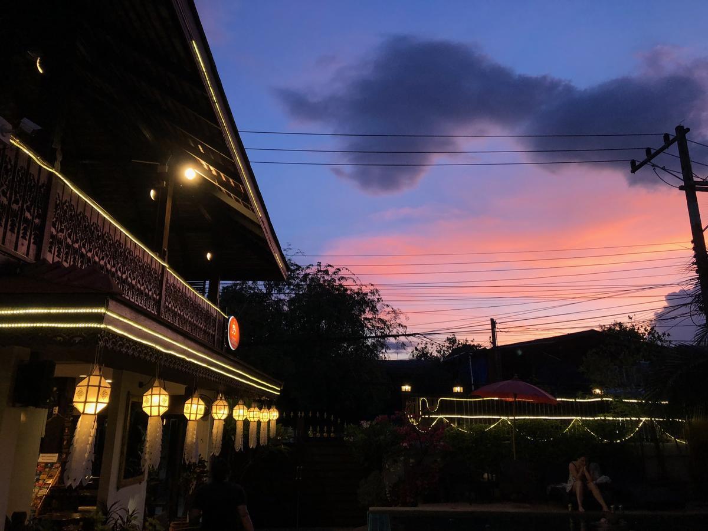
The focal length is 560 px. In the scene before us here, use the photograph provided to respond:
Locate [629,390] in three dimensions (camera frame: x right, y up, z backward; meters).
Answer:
(9.82, -4.46, -19.98)

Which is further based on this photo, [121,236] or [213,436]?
[213,436]

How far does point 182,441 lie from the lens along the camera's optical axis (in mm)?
13734

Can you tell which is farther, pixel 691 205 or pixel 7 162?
pixel 691 205

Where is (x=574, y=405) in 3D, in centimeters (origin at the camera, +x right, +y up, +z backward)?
(672, -427, -1711)

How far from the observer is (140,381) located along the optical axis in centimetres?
1074

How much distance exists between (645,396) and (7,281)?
1079 cm

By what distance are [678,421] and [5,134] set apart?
1725cm

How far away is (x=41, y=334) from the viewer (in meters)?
5.13

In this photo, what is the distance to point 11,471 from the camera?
6.98 m

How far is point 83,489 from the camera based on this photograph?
10828 mm

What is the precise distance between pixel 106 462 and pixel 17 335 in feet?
16.0

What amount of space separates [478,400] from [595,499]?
14.9 feet

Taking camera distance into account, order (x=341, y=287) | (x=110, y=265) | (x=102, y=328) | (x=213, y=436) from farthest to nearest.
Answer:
1. (x=341, y=287)
2. (x=213, y=436)
3. (x=110, y=265)
4. (x=102, y=328)

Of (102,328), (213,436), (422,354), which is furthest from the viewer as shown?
(422,354)

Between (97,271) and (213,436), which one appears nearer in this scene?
(97,271)

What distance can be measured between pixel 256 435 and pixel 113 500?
609 centimetres

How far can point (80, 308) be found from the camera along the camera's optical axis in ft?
15.9

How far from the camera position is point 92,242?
690 centimetres

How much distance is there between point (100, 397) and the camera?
19.6 ft

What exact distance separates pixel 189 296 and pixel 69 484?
18.3ft

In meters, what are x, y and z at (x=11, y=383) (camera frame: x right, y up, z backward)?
(-4.04, -1.39, -6.62)

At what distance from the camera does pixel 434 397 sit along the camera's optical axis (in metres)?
16.6
